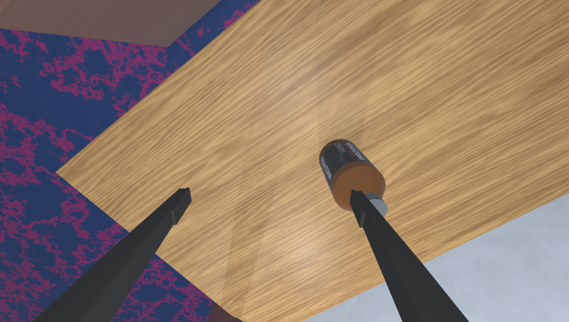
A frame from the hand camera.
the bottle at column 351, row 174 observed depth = 27.2 cm
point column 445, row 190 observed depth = 41.1 cm
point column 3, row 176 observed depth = 136.0 cm
